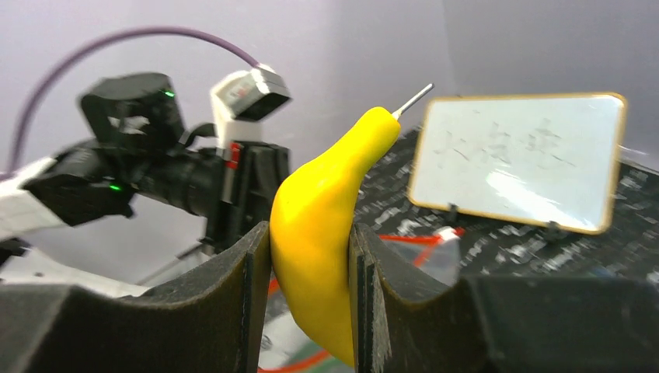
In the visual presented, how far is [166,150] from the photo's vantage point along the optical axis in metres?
0.292

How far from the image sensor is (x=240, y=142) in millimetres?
265

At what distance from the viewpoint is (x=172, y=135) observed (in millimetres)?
287

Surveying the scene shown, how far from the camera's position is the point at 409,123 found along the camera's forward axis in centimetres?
87.3

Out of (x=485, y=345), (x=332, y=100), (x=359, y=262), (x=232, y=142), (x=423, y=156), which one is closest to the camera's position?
(x=485, y=345)

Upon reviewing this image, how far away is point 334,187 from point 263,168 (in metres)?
0.160

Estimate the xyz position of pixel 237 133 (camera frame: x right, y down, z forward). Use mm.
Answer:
(-74, -46, 271)

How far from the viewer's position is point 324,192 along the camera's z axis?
0.120 m

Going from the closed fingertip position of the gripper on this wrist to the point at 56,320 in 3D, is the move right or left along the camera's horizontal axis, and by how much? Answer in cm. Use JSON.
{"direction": "left", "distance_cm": 1.7}

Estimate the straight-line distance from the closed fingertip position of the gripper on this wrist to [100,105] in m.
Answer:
0.222

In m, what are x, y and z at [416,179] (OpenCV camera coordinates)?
(0.163, -0.019, 0.632)

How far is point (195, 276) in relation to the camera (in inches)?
3.36

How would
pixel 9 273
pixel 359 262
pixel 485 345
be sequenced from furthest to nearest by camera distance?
pixel 9 273
pixel 359 262
pixel 485 345

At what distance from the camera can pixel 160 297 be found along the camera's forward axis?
0.222 feet

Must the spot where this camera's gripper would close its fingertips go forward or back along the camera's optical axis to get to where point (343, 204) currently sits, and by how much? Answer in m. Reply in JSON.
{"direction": "back", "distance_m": 0.027}

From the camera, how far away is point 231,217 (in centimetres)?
27.9

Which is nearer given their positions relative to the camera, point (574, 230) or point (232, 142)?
point (232, 142)

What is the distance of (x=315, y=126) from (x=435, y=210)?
1.094 feet

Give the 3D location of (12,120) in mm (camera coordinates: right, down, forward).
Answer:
(-524, -114, 550)

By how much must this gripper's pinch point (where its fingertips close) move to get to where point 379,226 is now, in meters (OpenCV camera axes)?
(0.105, 0.054, 0.506)

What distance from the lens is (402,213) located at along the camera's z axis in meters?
0.659

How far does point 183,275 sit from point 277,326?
51.8 centimetres

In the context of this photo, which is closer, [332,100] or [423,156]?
[423,156]

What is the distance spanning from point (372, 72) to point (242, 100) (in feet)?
1.904

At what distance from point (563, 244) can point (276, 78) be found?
18.89 inches

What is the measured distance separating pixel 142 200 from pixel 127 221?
62 millimetres

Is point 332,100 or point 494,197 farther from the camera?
point 332,100
